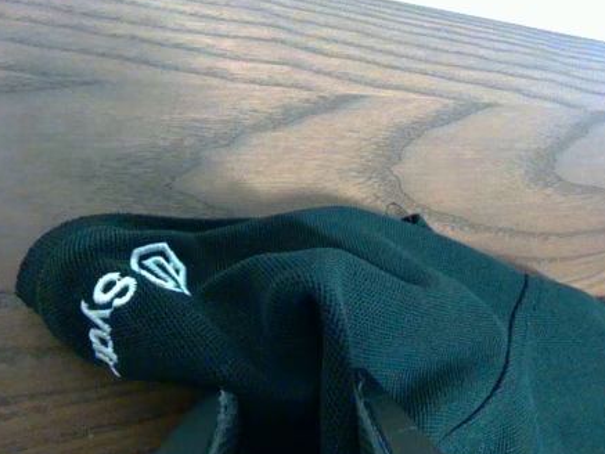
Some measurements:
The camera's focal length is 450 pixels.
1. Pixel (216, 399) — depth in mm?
Pixel (216, 399) sits about 76mm away.
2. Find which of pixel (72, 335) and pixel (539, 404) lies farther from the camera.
I think pixel (539, 404).
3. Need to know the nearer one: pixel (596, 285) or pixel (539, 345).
Pixel (539, 345) is the nearer one.
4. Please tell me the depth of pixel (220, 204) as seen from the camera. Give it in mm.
Close to 152mm.
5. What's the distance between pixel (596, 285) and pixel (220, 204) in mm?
Just about 190mm.
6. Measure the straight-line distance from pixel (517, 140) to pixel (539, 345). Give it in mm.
About 114mm apart.
